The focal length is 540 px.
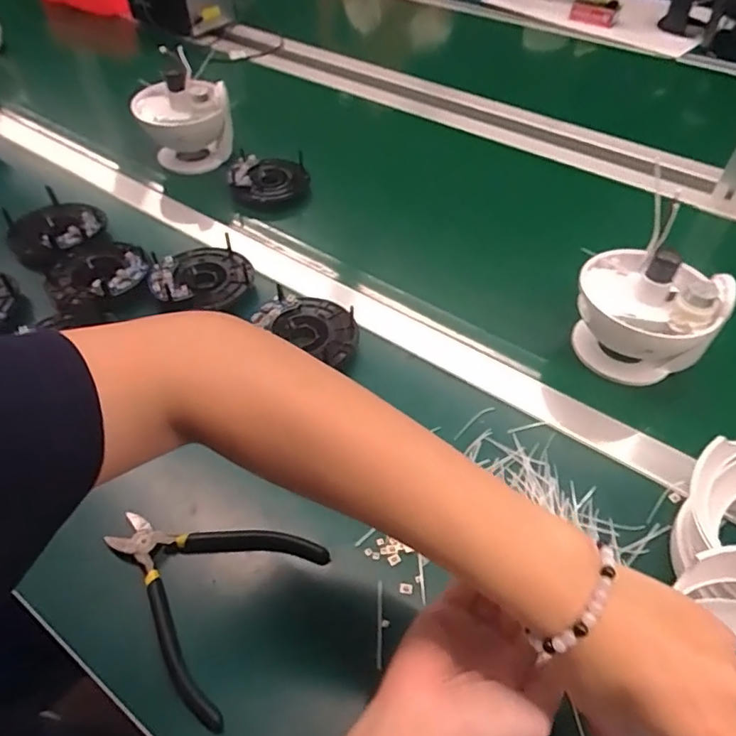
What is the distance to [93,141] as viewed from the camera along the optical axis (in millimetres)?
1262

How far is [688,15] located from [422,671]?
4.690 ft

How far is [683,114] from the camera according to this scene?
3.911 feet

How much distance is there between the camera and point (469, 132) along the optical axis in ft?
2.805

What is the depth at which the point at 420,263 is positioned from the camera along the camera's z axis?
105.9cm

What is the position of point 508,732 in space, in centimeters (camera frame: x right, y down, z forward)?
(6.6, 17.0, 25.3)

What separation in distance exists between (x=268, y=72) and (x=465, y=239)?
46.5cm

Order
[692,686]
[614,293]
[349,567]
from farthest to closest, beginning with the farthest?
1. [614,293]
2. [349,567]
3. [692,686]

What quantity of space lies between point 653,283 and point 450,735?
39.6 cm

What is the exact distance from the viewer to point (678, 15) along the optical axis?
1203 mm

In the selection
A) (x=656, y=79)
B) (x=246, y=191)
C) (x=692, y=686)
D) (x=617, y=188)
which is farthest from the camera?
(x=656, y=79)

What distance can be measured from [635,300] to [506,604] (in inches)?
13.55

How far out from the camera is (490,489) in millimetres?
233

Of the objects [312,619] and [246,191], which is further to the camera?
[246,191]

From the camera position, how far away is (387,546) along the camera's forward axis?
390 millimetres

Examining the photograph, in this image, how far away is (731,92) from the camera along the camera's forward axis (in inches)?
43.97

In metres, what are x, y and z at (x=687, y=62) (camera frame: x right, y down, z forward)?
(0.663, -0.634, 1.123)

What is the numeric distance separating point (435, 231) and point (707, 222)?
0.428 meters

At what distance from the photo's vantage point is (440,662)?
0.898ft

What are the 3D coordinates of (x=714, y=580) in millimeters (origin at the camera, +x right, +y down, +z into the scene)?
(190, 116, 296)

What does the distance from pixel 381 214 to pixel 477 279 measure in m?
0.224

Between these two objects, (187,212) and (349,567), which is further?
(187,212)

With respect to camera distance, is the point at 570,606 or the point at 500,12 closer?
the point at 570,606
